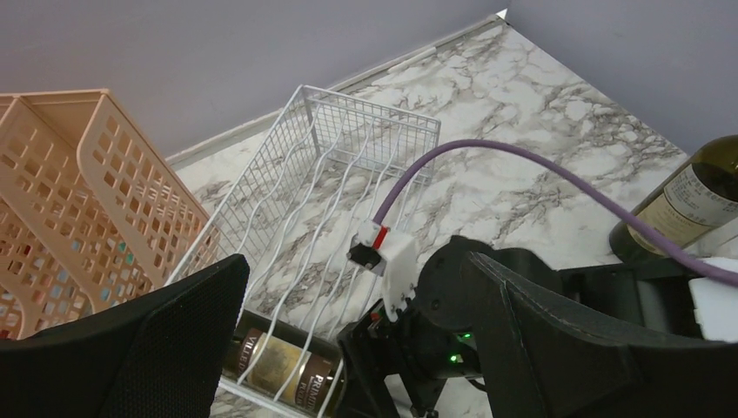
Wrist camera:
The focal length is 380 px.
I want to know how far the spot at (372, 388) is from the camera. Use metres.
0.287 metres

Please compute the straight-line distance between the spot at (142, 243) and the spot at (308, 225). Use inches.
9.3 inches

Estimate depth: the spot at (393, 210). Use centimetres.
58.4 centimetres

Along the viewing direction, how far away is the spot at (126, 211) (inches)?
14.1 inches

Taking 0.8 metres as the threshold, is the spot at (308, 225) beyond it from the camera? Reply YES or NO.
NO

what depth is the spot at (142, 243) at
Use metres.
0.381 metres

